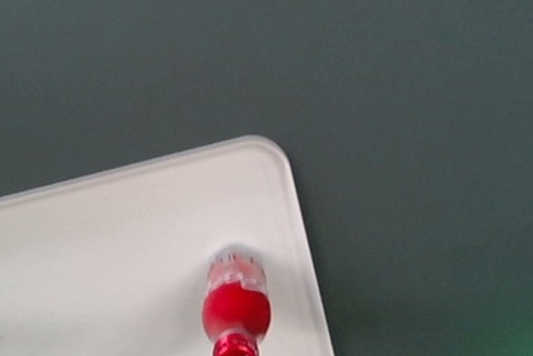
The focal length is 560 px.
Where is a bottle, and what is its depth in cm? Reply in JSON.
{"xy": [238, 311], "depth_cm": 40.7}
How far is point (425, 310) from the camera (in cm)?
51.9
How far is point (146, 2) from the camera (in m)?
0.469
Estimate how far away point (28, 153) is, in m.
0.502
